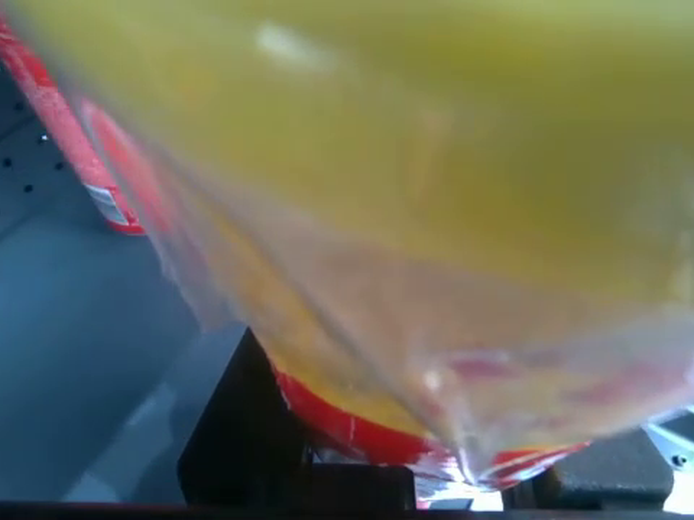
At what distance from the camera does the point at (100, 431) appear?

Estimated at 23.6 cm.

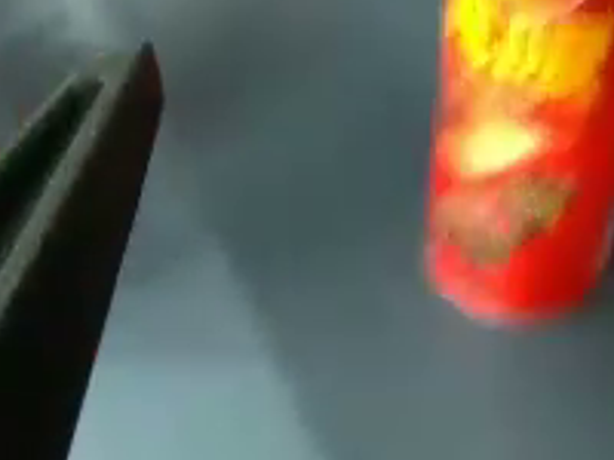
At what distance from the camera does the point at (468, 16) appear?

Estimated at 26.7 cm.

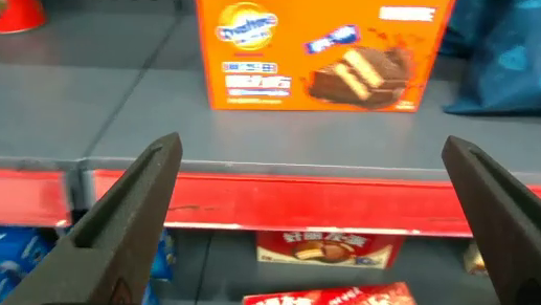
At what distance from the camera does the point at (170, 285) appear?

Estimated at 57.7 cm.

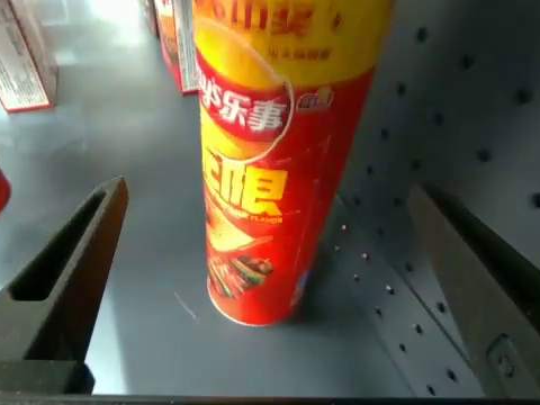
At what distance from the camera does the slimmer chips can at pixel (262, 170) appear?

Estimated at 14.1 cm.

